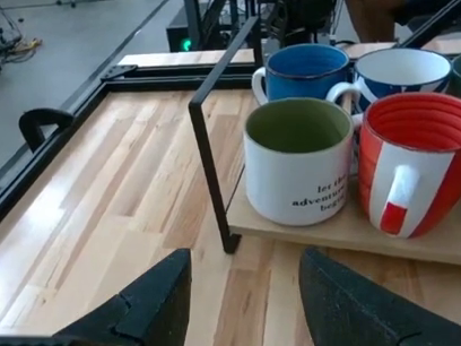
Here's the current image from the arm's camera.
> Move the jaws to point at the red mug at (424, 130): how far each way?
right 6.5 in; up 0.3 in
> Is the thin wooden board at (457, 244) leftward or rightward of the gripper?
right
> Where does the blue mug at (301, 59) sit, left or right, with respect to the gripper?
right
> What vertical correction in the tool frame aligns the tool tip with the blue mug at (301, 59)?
up 2.6 in
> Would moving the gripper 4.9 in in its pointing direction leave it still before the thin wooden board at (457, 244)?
yes
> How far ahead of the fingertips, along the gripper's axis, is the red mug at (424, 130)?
8.4 in
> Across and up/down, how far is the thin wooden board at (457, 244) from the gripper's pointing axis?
right 7.8 in; down 3.4 in
